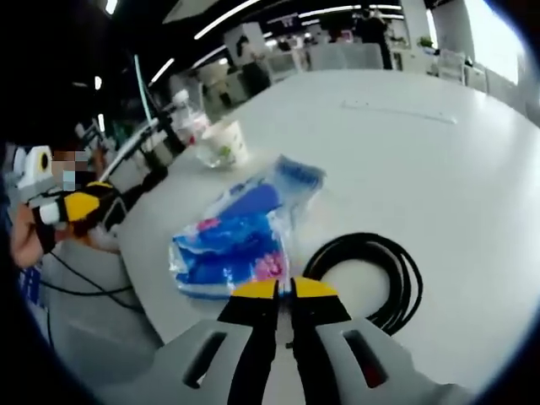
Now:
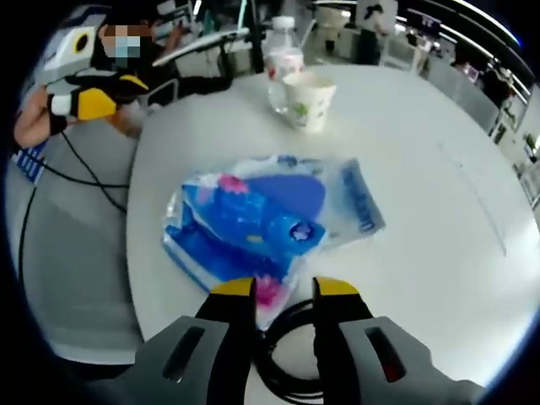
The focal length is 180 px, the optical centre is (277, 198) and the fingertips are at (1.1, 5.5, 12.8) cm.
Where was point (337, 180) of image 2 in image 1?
[277, 175]
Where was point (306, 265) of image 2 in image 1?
[292, 238]
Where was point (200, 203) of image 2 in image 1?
[192, 243]
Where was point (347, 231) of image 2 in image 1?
[302, 197]
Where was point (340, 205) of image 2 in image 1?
[288, 187]
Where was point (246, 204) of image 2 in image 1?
[226, 228]
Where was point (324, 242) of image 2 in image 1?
[291, 215]
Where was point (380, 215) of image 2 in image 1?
[317, 168]
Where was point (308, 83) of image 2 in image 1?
[219, 128]
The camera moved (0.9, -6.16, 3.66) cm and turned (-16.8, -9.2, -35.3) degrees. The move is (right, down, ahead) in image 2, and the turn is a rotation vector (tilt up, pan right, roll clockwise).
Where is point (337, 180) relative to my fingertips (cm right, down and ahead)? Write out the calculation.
Match in image 1: (277, 175)
Lens distortion: small
Corrected for the turn = (277, 175) rotated by (16.8, 9.2, 35.3) degrees = (337, 134)
Parallax in y = 134 - 180 = -46 px
Pixels from centre = 134 - 198 = -64 px
Depth = (focal length · move down - pixels from centre · move ahead) / parallax = (180 · (-6.16) - (-64) · 3.66) / (-46) = (-1108.8 - (-234.24)) / (-46) = -874.56 / (-46) = 19.0 cm
Right of the camera ≈ 6.6 cm
Down from the camera ≈ -1.9 cm
Offset = (right, down, depth) - fingertips = (6.6, -1.9, 19.0) - (1.1, 5.5, 12.8) = (5.5, -7.4, 6.2) cm
Between the fingers? no
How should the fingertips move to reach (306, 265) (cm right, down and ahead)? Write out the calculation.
Match in image 1: (292, 238)
Lens distortion: small
Corrected for the turn = (292, 238) rotated by (16.8, 9.2, 35.3) degrees = (309, 198)
Parallax in y = 198 - 265 = -67 px
Pixels from centre = 198 - 198 = 0 px
Depth = (focal length · move down - pixels from centre · move ahead) / parallax = (180 · (-6.16) - 0 · 3.66) / (-67) = (-1108.8 - 0) / (-67) = -1108.8 / (-67) = 16.5 cm
Right of the camera ≈ 2.8 cm
Down from the camera ≈ 6.7 cm
Offset = (right, down, depth) - fingertips = (2.8, 6.7, 16.5) - (1.1, 5.5, 12.8) = (1.7, 1.2, 3.7) cm
Between the fingers? no
